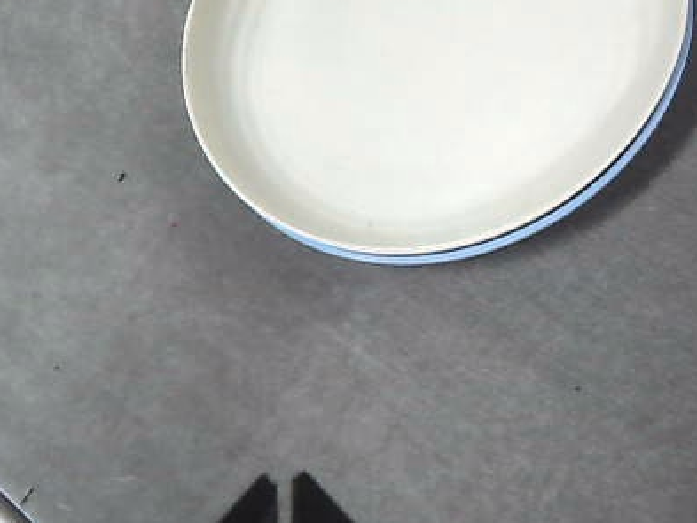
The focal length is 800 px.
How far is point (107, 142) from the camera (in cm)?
40.6
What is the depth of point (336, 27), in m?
0.37
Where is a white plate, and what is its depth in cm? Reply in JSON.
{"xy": [437, 62], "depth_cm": 34.6}
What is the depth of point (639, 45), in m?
0.31
